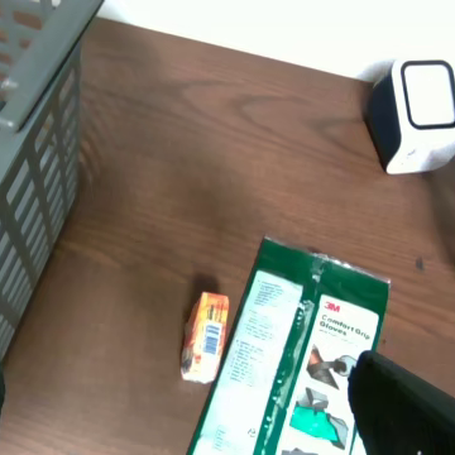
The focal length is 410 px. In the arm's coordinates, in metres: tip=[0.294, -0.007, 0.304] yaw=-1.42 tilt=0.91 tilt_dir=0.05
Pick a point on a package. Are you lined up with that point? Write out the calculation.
Package: at (205, 329)
Where the gripper would land, going straight down: (123, 408)
Offset right in the image: about 0.066 m
Offset up in the image: about 0.065 m
Image right, in the arm's axes = (cos(yaw), sin(yaw)) = (cos(-1.42), sin(-1.42)) = (0.150, -0.989)
Image up, in the arm's axes = (-sin(yaw), cos(yaw)) = (0.989, 0.150)
Move = offset right * image right + offset up * image up = 0.066 * (0.150, -0.989) + 0.065 * (0.989, 0.150) = (0.074, -0.056) m
Target = tip + move = (0.294, -0.007) + (0.074, -0.056) = (0.368, -0.063) m
Length of the move = sqrt(0.074^2 + (-0.056)^2) = 0.093 m
Lined up (within 0.02 m)? 0.093 >= 0.02, so no
